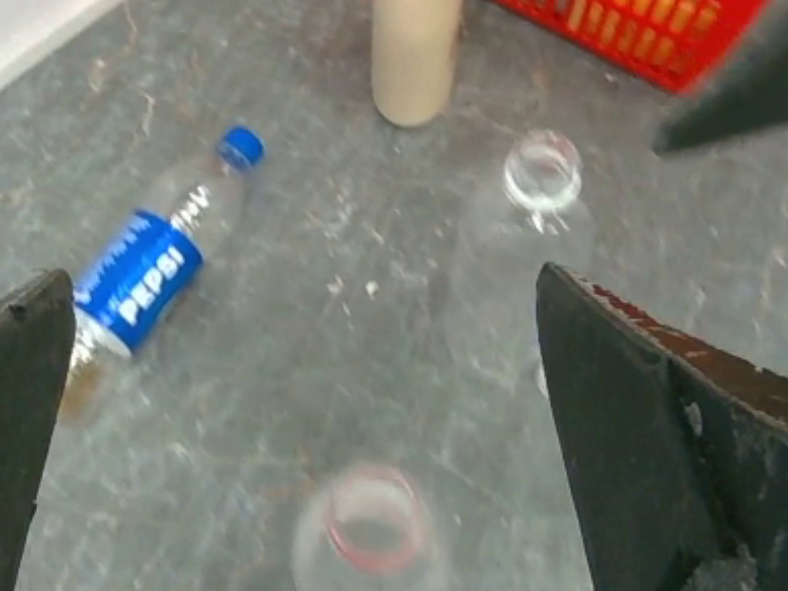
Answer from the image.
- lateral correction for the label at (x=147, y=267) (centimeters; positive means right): -10.1
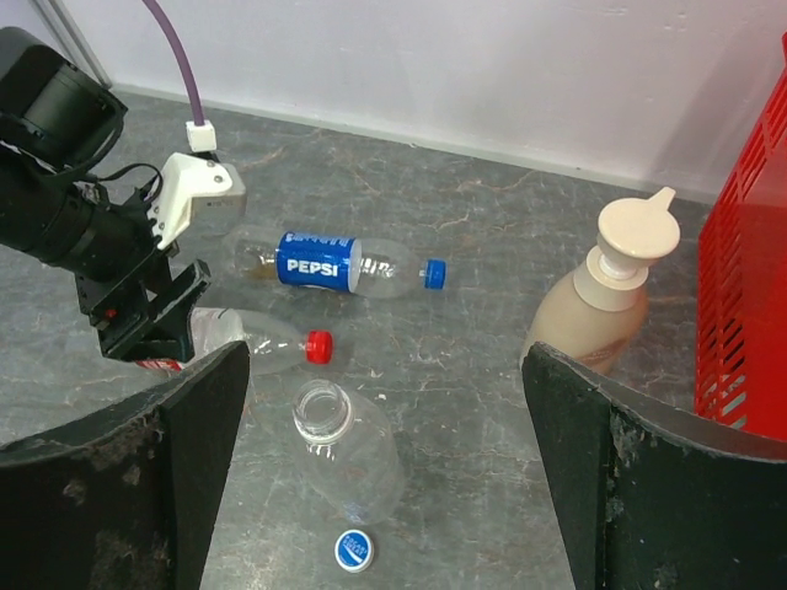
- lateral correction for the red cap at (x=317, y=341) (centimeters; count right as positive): -6.4
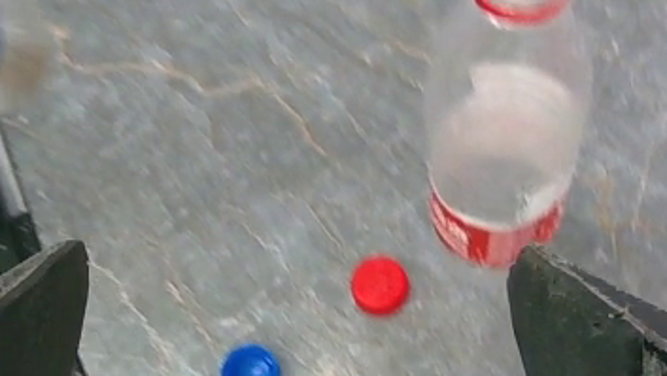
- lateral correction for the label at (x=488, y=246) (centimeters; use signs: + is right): 8.7
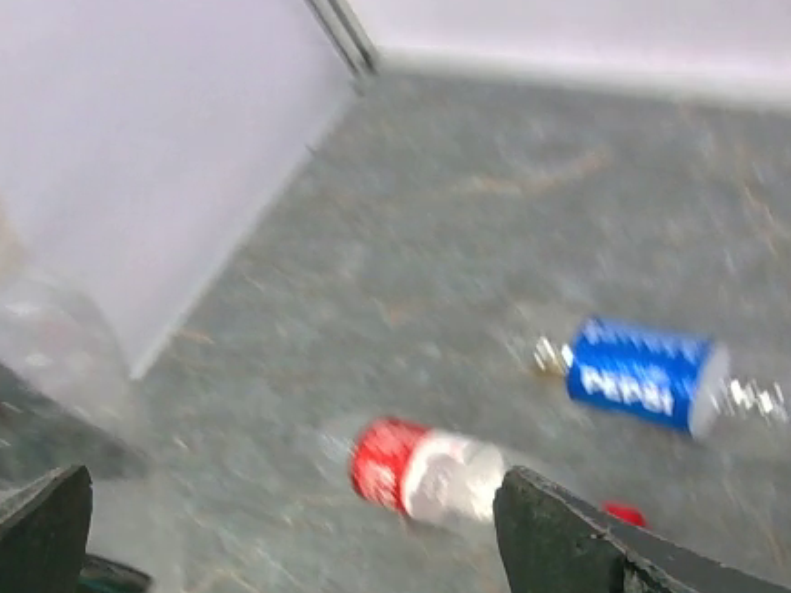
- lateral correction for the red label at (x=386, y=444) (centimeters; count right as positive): 6.3
